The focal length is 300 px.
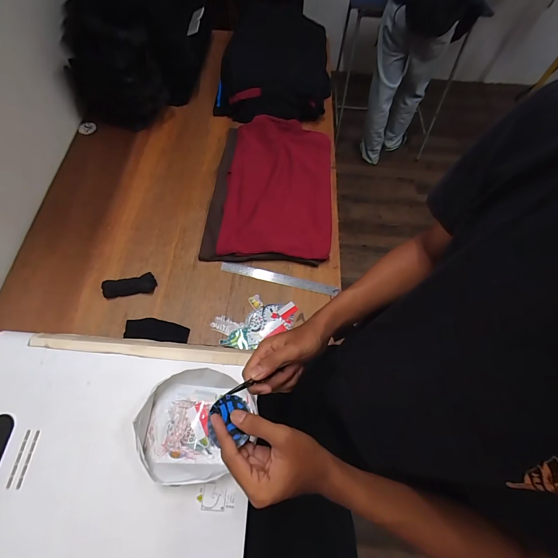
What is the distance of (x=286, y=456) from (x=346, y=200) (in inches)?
73.94

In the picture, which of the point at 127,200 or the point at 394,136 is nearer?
the point at 127,200

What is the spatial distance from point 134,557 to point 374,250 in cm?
170.9

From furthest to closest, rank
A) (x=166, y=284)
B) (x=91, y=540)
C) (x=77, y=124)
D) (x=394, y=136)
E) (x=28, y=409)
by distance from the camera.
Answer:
(x=394, y=136) → (x=77, y=124) → (x=166, y=284) → (x=28, y=409) → (x=91, y=540)

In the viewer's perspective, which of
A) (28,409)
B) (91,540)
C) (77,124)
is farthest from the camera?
(77,124)

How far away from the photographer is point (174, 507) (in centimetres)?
47.4

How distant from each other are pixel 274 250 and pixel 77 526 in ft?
2.17

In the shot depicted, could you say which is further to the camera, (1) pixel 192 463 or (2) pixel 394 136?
(2) pixel 394 136

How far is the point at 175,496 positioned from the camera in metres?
0.48

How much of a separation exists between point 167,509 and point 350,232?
165.0 cm

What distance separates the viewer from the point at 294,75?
1.53m

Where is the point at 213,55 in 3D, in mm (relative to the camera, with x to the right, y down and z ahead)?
(-277, -951, 1281)

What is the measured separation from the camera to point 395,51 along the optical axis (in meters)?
1.53

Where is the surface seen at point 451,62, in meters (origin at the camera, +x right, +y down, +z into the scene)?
(1.110, -1.389, 1.933)

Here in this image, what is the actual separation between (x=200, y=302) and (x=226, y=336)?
11.5 centimetres

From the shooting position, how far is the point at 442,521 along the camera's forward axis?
12.85 inches

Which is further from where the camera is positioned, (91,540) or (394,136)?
(394,136)

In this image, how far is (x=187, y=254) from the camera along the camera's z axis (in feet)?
2.81

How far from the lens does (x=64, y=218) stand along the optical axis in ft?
2.87

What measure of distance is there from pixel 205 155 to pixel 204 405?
84.6 centimetres

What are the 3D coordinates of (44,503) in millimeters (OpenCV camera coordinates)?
(-365, 349, 468)

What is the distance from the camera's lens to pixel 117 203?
88.8 cm

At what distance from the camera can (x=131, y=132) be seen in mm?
1062
